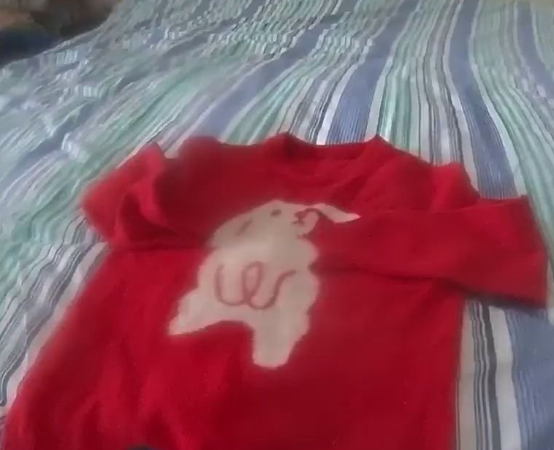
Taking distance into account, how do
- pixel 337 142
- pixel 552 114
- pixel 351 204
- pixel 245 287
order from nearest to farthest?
pixel 245 287
pixel 351 204
pixel 337 142
pixel 552 114

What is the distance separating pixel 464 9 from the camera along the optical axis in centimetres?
129.4

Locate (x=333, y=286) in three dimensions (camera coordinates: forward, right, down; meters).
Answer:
(0.384, 0.049, 0.053)

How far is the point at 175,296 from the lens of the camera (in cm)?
39.2

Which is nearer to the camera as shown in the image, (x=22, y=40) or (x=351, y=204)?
(x=351, y=204)

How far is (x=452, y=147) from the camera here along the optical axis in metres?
0.569

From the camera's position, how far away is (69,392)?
316 millimetres

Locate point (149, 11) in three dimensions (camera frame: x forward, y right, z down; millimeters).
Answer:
(1564, -515, -842)

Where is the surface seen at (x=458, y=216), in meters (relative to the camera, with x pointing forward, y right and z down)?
(0.429, 0.181, -0.013)

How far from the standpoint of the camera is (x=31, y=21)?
6.144 ft

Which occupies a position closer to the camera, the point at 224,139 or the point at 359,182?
the point at 359,182

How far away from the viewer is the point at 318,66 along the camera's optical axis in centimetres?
93.1

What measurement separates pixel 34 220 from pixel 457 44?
42.45 inches

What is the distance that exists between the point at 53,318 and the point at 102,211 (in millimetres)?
147

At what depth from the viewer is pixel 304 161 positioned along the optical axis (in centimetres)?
55.0

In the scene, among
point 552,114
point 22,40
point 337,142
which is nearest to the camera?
point 337,142

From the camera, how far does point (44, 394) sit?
0.313m

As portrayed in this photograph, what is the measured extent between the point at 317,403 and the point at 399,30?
1200 mm

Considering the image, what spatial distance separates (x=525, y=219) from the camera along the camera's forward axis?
392mm

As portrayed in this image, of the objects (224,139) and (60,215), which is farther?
(224,139)

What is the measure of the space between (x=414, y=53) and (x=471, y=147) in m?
0.547

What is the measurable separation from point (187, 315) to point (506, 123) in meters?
0.571

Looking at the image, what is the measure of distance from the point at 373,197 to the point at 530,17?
1.260 metres
